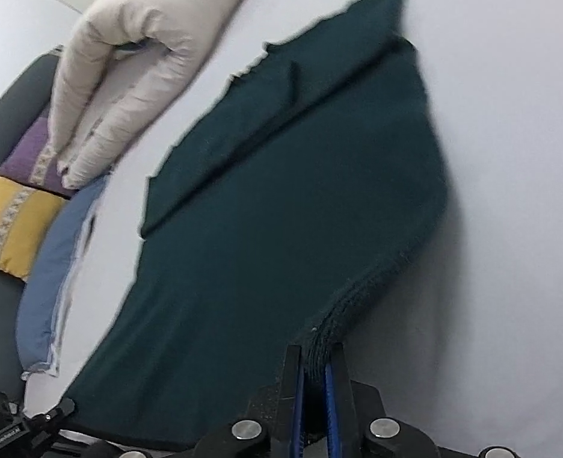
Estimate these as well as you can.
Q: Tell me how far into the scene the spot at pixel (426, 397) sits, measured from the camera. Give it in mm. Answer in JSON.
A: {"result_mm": 178}
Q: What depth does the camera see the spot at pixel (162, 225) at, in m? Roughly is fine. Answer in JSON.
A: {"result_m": 0.53}
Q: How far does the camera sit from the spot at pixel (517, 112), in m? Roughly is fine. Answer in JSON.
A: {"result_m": 0.21}
